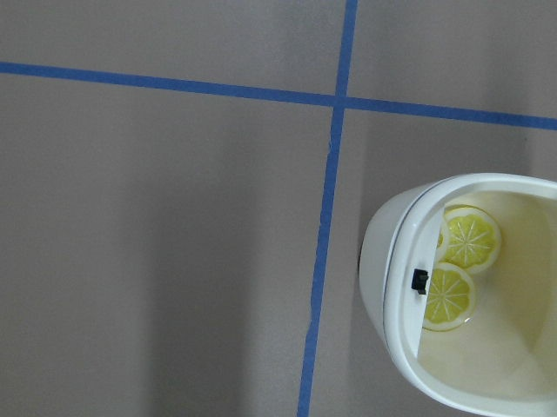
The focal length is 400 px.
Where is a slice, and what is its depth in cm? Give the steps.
Position in the image: (451, 297)
Edges: (446, 330), (457, 265)
Apparent span = sqrt((457 - 446)^2 + (330 - 265)^2) = 66 px
Physical span: about 5.6 cm
Depth = focal length * physical span / apparent span = 400 * 5.6 / 66 = 33.9 cm
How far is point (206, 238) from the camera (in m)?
0.36
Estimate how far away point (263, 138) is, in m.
0.36
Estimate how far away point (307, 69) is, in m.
0.36
